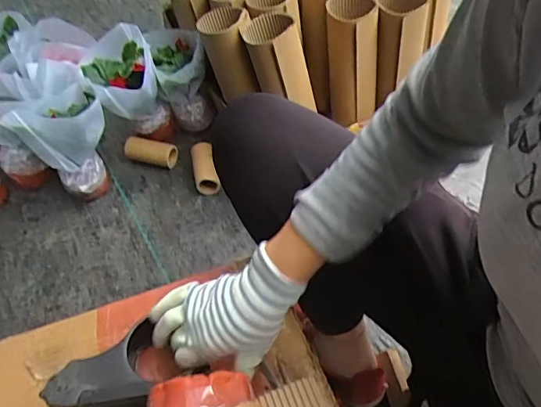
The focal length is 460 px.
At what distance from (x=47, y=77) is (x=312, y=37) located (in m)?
0.533

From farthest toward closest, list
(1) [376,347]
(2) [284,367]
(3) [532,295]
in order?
1. (1) [376,347]
2. (2) [284,367]
3. (3) [532,295]

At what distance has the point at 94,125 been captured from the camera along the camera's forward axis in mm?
863

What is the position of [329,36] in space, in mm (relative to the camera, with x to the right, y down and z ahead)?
(116, -328, 911)

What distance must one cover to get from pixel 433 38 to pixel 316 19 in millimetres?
218

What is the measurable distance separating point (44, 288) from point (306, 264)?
2.018ft

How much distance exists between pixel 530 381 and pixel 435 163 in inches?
7.06

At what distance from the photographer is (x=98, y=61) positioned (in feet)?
3.169

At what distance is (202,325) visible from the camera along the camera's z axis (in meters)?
0.446

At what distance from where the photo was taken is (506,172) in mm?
266

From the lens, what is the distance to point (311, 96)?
95.8 cm

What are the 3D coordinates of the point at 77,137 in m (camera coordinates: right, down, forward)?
(-0.358, -0.123, 0.862)

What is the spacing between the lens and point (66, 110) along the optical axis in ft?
2.961

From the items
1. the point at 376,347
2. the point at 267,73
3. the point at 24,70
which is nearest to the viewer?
the point at 376,347

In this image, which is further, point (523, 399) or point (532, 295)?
point (523, 399)

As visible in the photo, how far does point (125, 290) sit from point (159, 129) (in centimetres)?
37.6

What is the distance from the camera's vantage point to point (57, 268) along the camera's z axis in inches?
34.16

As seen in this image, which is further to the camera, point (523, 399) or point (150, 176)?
point (150, 176)

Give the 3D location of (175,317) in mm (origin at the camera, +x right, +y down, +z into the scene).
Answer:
(-96, 115, 468)

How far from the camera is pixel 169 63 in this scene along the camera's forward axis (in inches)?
38.62

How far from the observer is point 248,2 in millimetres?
870

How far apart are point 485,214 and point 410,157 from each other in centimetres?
11.7
